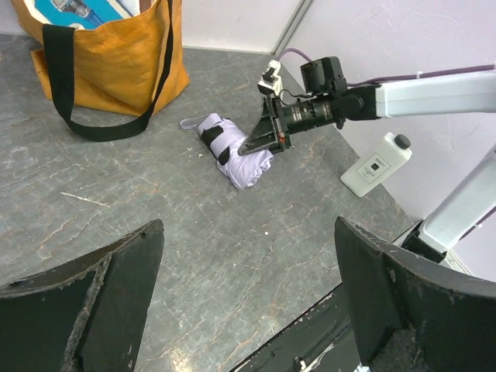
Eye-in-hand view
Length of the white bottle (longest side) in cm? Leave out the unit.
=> 18.0
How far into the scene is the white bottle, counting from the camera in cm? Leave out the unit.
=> 67.1
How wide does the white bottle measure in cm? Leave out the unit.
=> 7.1
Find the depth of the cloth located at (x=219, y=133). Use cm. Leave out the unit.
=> 60.2
